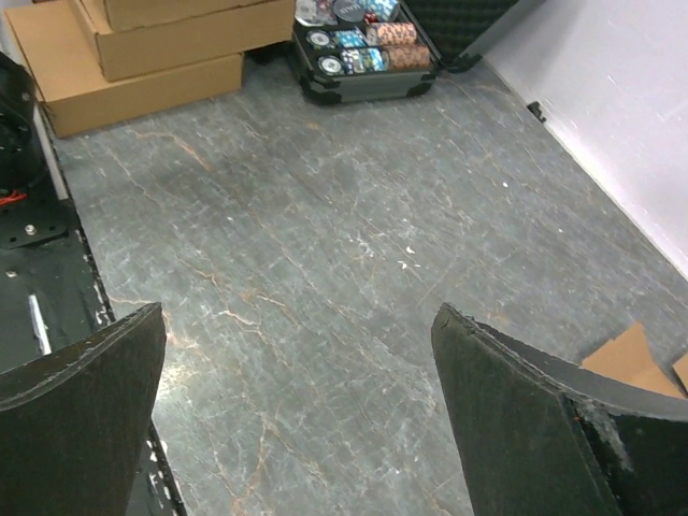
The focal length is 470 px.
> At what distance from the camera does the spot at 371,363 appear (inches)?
~20.0 inches
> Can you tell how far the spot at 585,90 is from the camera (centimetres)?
~73.5 centimetres
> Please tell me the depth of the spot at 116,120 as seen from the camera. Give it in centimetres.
~58.5 centimetres
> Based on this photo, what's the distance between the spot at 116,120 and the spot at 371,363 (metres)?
~0.447 metres
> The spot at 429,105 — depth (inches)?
~29.2 inches
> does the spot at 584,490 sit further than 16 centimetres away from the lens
no
